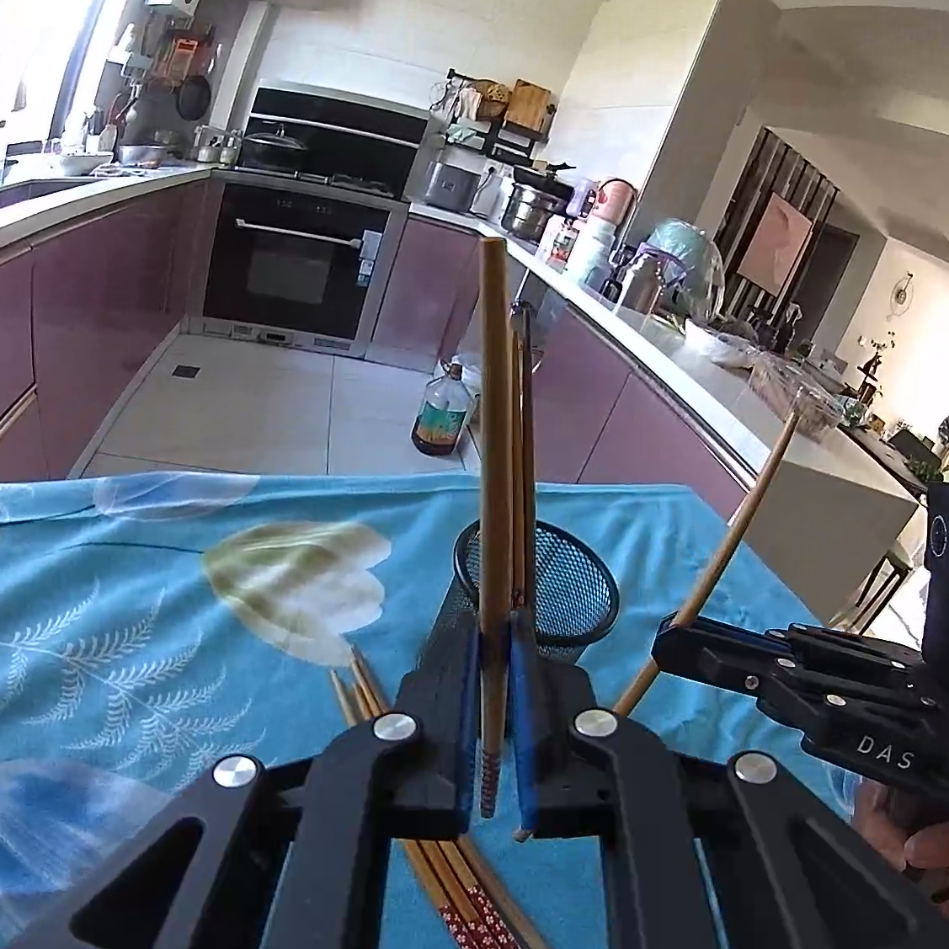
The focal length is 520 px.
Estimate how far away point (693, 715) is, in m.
0.329
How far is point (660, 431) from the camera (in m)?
0.907
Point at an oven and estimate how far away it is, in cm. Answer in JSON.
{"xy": [301, 260], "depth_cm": 201.3}
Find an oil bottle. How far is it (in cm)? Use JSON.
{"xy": [441, 420], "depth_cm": 183.1}
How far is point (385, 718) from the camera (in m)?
0.080
